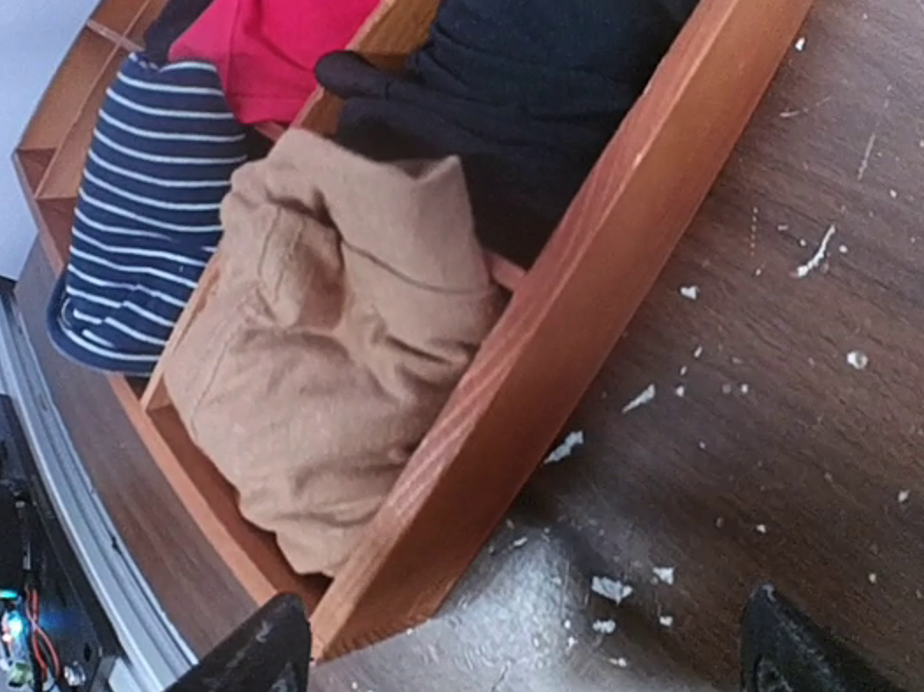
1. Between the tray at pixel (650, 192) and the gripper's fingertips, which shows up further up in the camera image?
The tray at pixel (650, 192)
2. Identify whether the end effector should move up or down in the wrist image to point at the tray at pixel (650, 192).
up
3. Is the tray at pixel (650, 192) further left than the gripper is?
Nope
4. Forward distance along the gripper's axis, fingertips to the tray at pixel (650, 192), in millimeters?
53
